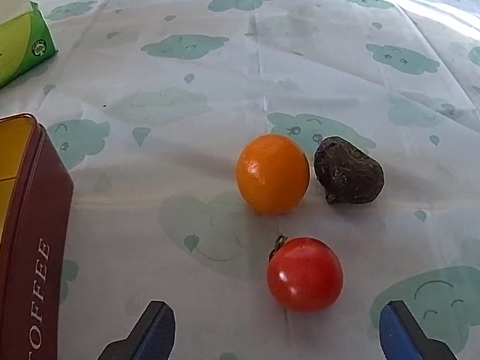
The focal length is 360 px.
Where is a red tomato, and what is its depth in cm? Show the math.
Position in the image: (305, 275)
Edge pixels: (266, 272), (343, 277)
Size in the image = √((343 − 266)² + (277 − 272)²) = 77 px
Physical size ≈ 3.1 cm
Depth = focal length × physical size / size in the image = 360 × 3.1 / 77 = 14.5 cm
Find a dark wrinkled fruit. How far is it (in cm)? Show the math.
Position in the image: (349, 172)
Edge pixels: (348, 141), (348, 204)
Size in the image = 204 − 141 = 63 px
Physical size ≈ 3.2 cm
Depth = focal length × physical size / size in the image = 360 × 3.2 / 63 = 18.3 cm
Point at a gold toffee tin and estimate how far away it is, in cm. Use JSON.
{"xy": [28, 226], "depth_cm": 12.4}
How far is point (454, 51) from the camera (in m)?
0.301
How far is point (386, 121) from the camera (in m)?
0.227
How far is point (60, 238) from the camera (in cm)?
15.6
